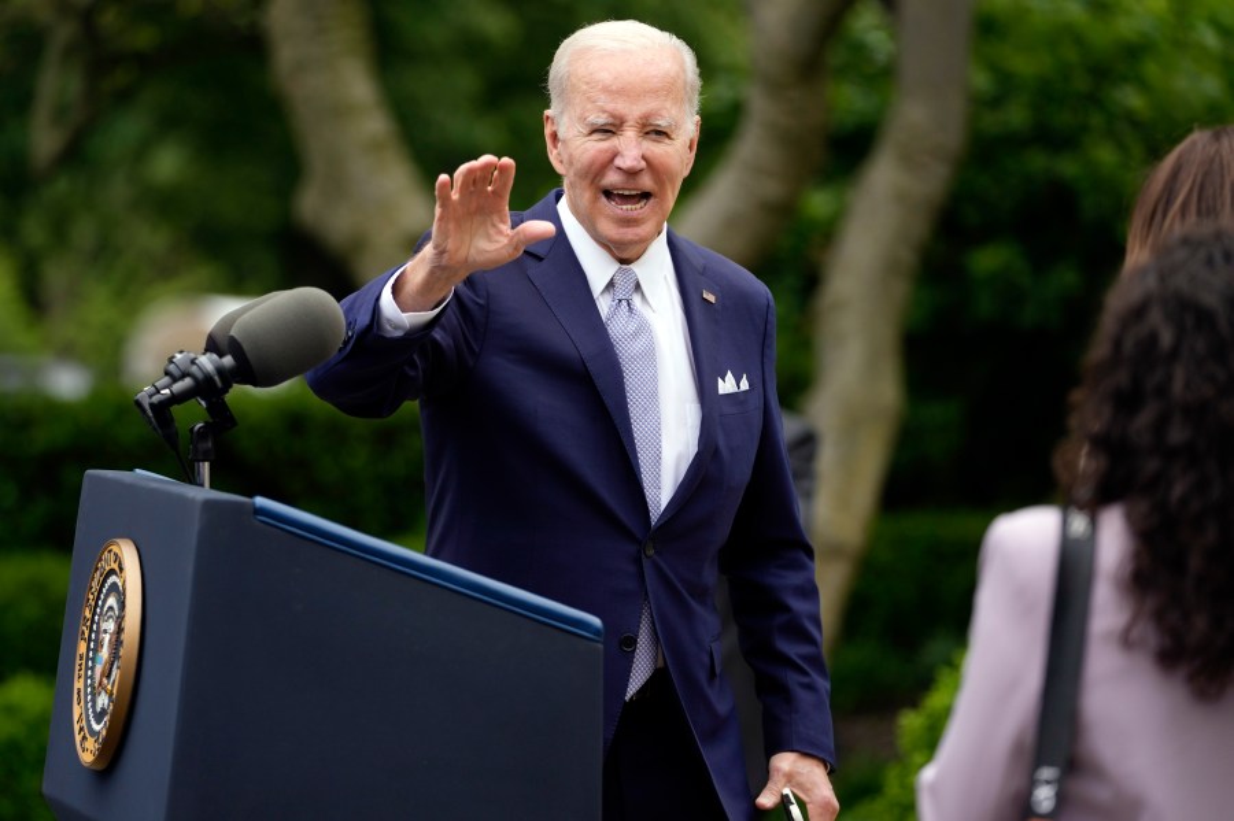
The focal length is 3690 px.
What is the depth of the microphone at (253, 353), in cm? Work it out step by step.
Edge pixels: (135, 399), (342, 311)
Physical size across the line of sight ~ 31.3 cm
Size in pixels = sqrt((342 - 135)**2 + (399 - 311)**2) = 225 px
Distance from the camera = focal length * physical size / size in pixels = 3690 * 31.3 / 225 = 513.3 cm
